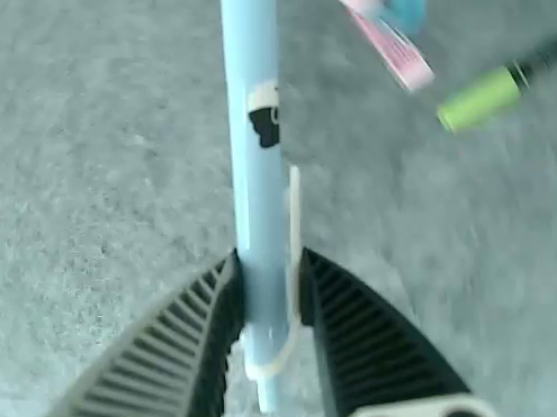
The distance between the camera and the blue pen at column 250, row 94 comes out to 10.8 cm.
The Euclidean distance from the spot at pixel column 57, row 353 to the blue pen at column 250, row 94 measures 29.1 cm.
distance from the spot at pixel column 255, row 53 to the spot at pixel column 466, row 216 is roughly 19.5 cm
